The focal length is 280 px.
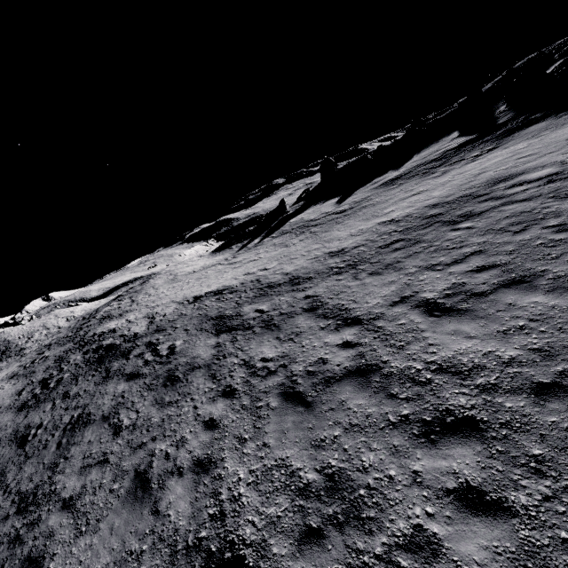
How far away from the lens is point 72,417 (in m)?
11.1

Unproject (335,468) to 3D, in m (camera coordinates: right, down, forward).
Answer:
(0.88, 3.12, 4.82)

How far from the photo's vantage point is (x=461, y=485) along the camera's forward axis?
3771 millimetres

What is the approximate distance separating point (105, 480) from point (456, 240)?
1263 centimetres

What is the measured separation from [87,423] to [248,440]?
7536mm

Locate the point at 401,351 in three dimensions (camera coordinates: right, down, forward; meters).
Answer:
(2.61, 1.51, 6.31)

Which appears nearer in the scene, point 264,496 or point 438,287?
point 264,496

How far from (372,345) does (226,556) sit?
15.9 feet

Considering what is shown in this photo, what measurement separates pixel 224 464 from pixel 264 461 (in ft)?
3.40

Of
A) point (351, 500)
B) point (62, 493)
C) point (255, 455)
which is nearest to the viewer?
point (351, 500)

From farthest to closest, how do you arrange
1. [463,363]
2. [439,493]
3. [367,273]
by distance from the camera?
[367,273], [463,363], [439,493]

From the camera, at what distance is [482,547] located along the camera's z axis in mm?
3209

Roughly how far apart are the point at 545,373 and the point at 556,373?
123 millimetres

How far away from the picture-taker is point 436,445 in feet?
14.2

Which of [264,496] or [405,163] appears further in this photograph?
[405,163]

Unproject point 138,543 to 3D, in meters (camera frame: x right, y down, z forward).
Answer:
(-2.78, 4.94, 5.40)

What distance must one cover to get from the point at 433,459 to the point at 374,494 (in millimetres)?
1012

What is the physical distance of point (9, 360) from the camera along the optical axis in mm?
29328

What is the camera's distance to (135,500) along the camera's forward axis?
20.7ft

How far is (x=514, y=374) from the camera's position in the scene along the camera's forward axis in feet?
15.2

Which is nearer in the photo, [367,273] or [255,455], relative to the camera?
[255,455]

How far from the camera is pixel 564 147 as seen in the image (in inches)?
492

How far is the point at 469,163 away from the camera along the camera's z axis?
743 inches
